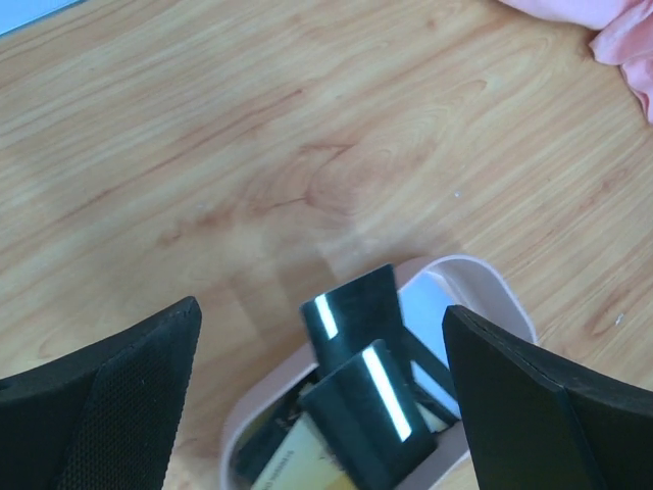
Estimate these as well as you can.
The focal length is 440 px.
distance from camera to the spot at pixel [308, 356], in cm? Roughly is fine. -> 23 cm
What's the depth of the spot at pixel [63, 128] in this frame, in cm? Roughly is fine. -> 23 cm
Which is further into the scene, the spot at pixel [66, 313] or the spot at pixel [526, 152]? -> the spot at pixel [526, 152]
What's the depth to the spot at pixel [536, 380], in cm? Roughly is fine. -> 8 cm
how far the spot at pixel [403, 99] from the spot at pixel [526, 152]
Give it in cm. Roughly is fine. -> 10 cm
